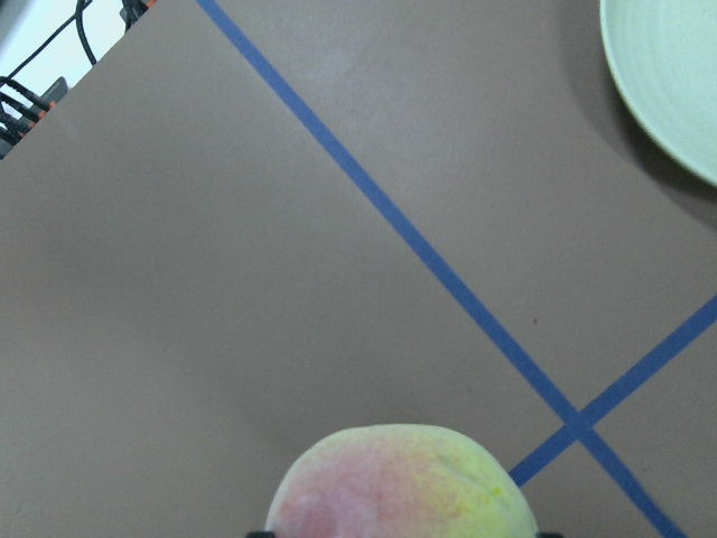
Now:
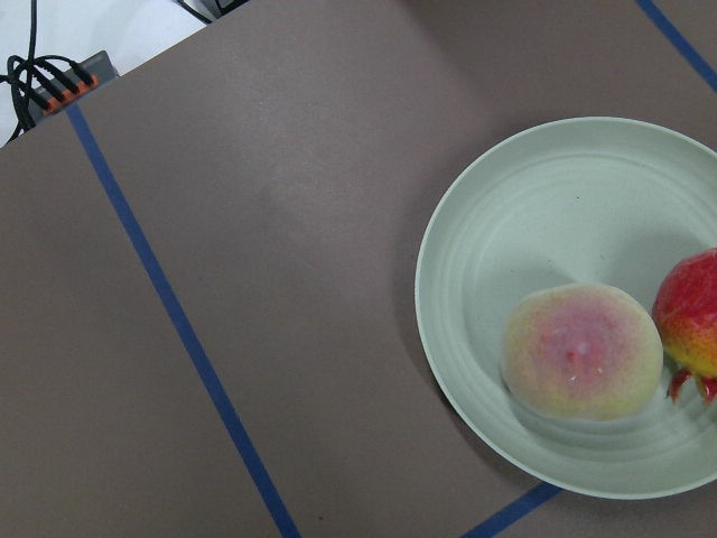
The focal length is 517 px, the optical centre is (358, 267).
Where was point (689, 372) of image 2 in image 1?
out of view
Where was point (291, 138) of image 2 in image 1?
out of view
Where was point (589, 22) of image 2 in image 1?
out of view
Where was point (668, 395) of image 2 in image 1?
out of view
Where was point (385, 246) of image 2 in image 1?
out of view
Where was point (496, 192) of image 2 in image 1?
out of view
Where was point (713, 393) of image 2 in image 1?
out of view
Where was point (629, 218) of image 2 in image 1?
out of view
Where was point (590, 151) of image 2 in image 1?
out of view
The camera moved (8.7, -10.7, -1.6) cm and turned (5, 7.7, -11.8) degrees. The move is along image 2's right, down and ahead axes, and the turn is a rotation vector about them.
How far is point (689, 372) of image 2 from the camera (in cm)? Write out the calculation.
In image 1: out of view, so can't triangulate
Estimated depth ~ 28.8 cm
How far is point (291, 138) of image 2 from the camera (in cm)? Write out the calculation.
In image 1: out of view, so can't triangulate
Estimated depth ~ 37.1 cm
